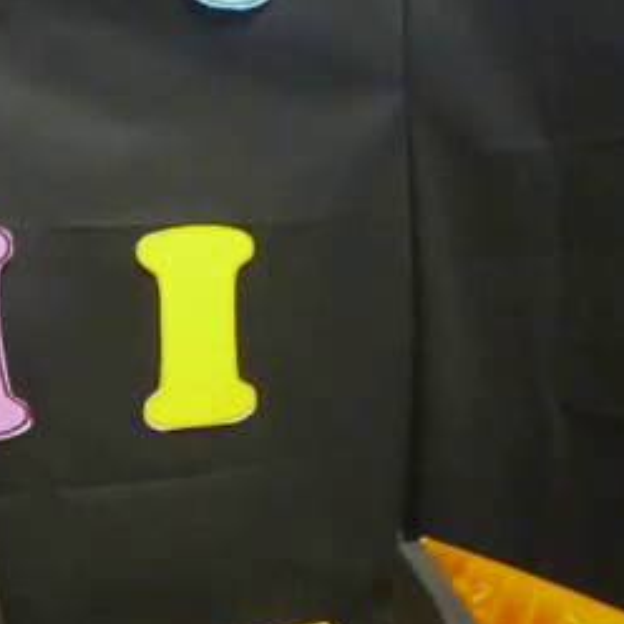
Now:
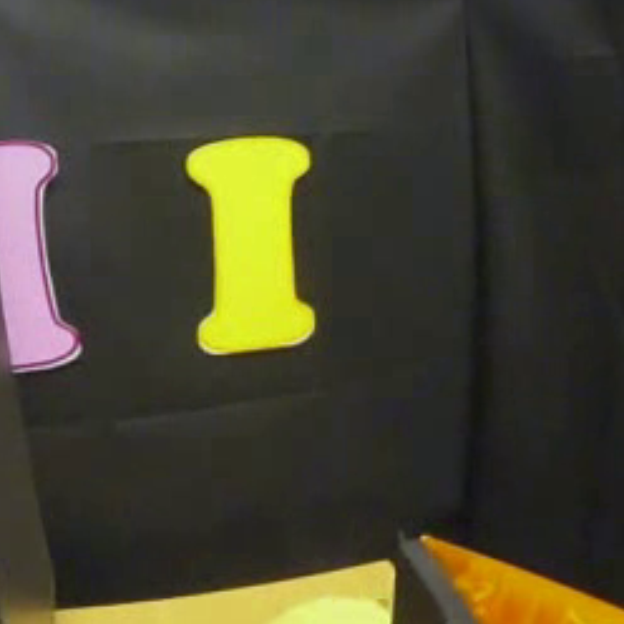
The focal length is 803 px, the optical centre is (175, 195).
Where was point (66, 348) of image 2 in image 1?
[17, 421]
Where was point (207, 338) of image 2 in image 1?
[152, 414]
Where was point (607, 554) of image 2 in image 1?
hidden
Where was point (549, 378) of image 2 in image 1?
[482, 452]
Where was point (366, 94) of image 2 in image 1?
[309, 184]
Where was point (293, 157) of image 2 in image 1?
[237, 244]
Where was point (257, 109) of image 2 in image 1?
[205, 197]
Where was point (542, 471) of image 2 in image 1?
[476, 540]
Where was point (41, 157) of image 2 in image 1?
out of view
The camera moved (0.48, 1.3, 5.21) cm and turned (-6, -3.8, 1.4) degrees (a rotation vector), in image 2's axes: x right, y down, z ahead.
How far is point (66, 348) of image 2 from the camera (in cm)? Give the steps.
Match in image 1: (17, 421)
Lens distortion: too large to triangulate
Depth by eye ≈ 104.4 cm
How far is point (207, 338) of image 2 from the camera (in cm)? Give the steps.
Match in image 1: (152, 414)
Lens distortion: too large to triangulate
Depth by eye ≈ 108.9 cm
